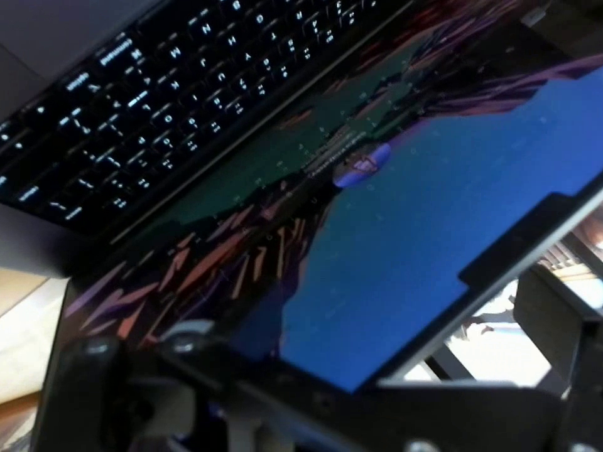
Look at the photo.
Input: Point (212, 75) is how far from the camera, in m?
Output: about 0.250 m
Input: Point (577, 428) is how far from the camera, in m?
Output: about 0.074 m
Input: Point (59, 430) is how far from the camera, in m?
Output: about 0.082 m
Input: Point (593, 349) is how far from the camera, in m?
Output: about 0.098 m
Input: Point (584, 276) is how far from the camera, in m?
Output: about 0.409 m
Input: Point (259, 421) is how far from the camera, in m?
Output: about 0.097 m
